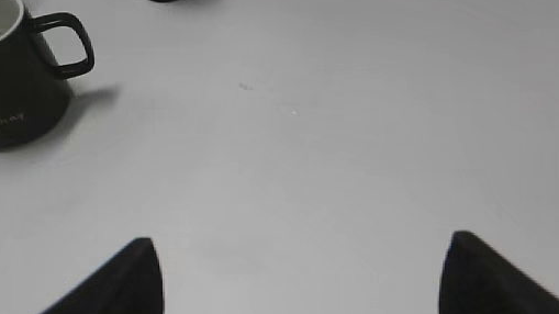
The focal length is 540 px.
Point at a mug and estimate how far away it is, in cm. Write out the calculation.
Pixel: (7, 70)
Edge pixels: (25, 7), (25, 143)
Span in the image = 143 - 7 = 136 px
True span ≈ 9.9 cm
Distance = focal length · true span / span in the image = 540 · 9.9 / 136 = 39.3 cm
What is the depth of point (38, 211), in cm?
37.4
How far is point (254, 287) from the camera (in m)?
0.340
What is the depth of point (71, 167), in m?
0.399
